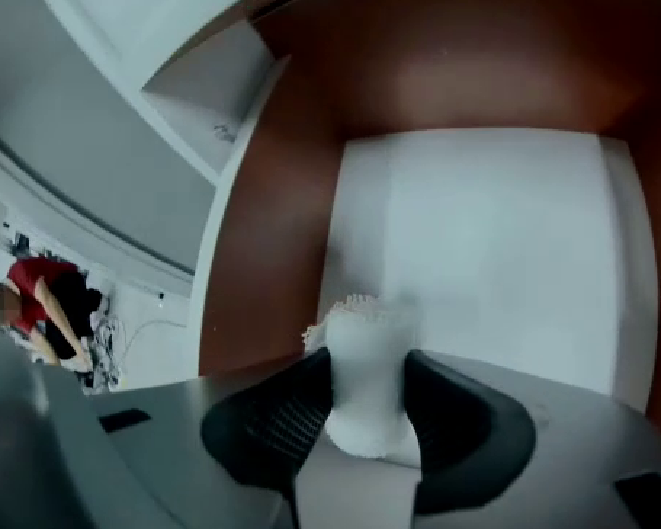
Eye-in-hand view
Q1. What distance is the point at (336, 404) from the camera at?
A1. 11.0 cm.

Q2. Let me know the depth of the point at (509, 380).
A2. 5.8 cm.

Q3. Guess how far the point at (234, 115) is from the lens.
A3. 10.5 cm.

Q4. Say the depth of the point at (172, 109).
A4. 7.7 cm.

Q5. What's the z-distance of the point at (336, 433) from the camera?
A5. 11.2 cm.

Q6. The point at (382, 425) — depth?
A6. 10.4 cm.

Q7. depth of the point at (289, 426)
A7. 8.2 cm.

